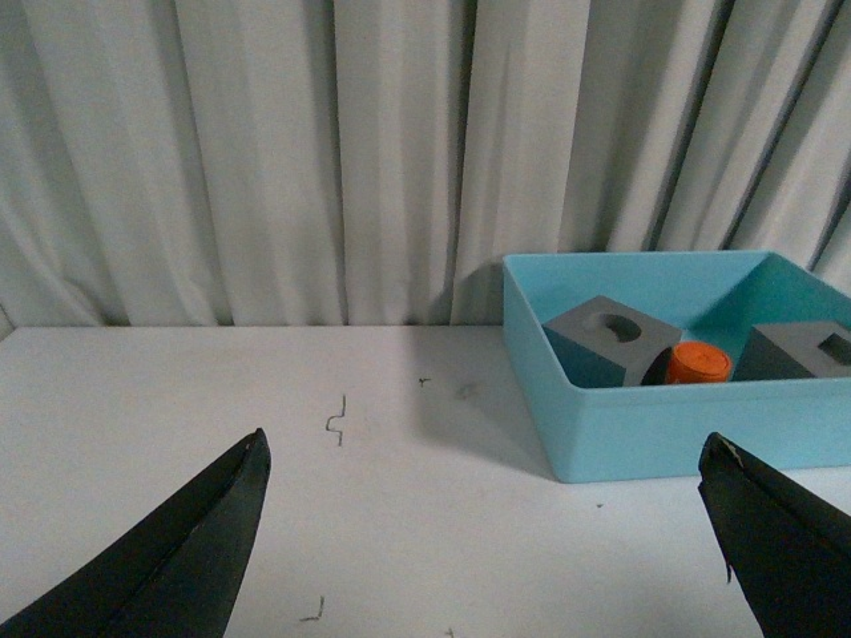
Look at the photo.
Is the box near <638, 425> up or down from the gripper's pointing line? down
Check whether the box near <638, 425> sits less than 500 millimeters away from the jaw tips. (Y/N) Y
